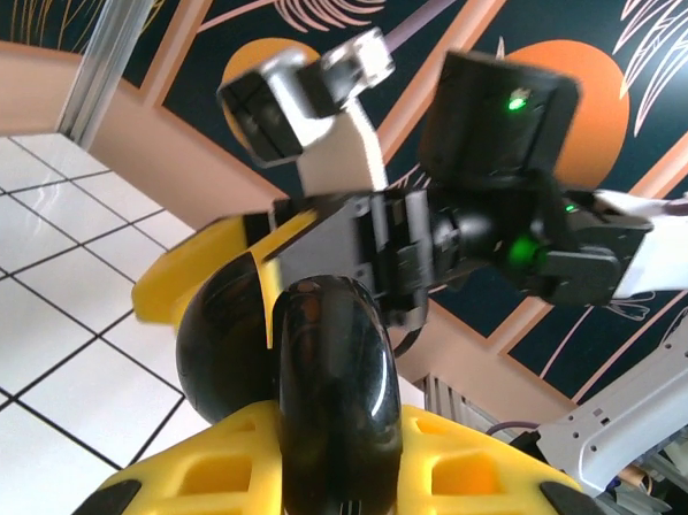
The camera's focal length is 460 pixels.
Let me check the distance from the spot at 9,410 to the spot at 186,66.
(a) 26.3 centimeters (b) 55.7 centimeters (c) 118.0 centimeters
(b)
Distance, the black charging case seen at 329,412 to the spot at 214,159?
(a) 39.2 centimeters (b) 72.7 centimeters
(b)
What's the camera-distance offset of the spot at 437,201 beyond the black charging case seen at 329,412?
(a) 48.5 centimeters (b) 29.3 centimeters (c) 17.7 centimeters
(c)
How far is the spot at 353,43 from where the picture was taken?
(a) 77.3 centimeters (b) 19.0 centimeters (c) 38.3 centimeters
(b)
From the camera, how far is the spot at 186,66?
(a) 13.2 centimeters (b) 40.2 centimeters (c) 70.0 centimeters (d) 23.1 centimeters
(c)
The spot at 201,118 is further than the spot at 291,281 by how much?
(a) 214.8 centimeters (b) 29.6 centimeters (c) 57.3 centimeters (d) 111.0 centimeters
(c)
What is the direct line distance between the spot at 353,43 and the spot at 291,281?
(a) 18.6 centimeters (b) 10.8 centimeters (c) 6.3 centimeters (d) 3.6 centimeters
(b)
